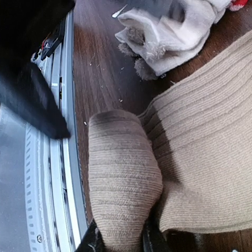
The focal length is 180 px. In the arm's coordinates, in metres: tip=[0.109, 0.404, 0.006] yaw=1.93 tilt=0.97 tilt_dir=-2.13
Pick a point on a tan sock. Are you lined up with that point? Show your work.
Tan sock: at (213, 147)
Where the gripper would land if lowered straight down: (131, 218)
Gap right in the picture ≈ 0.051 m
Gap up in the picture ≈ 0.035 m
Picture right, in the arm's axes = (cos(yaw), sin(yaw)) = (cos(1.93), sin(1.93)) = (-0.352, 0.936)
Picture up, in the arm's axes = (-sin(yaw), cos(yaw)) = (-0.936, -0.352)
Move = gap right × picture right + gap up × picture up = 0.051 × (-0.352, 0.936) + 0.035 × (-0.936, -0.352) = (-0.051, 0.035) m
Target = tip + move = (0.109, 0.404) + (-0.051, 0.035) = (0.058, 0.439) m
Distance to move = √((-0.051)² + 0.035²) = 0.062 m
Lined up (within 0.02 m)? 0.062 ≥ 0.02, so no
